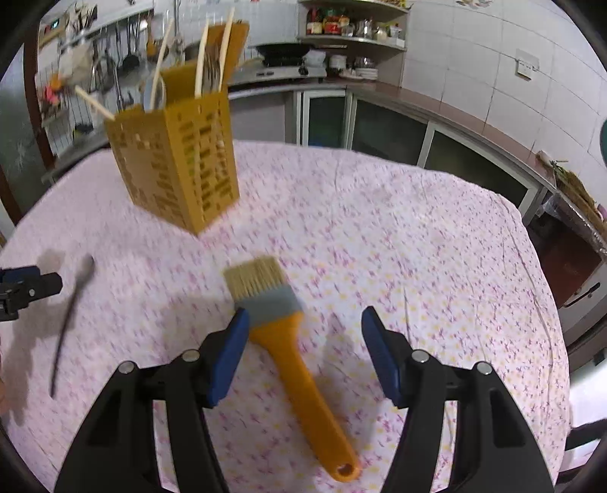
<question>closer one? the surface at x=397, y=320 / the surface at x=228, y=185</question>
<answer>surface at x=397, y=320</answer>
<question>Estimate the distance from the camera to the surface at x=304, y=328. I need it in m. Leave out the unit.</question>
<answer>0.153</answer>
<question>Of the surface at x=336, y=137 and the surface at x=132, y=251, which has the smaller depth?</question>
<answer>surface at x=132, y=251</answer>
